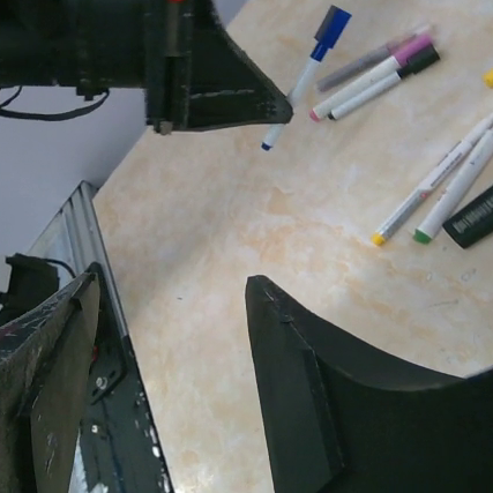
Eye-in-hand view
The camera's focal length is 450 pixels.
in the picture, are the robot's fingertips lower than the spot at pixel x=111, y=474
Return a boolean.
false
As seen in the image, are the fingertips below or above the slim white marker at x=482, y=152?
below
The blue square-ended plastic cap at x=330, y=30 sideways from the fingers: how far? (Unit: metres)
right by 0.095 metres
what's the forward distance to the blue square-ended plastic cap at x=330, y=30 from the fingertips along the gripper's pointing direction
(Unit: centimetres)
18.9 centimetres
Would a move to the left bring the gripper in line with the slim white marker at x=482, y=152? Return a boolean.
false
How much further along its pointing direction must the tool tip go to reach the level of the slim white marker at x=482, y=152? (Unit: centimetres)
16.0 centimetres
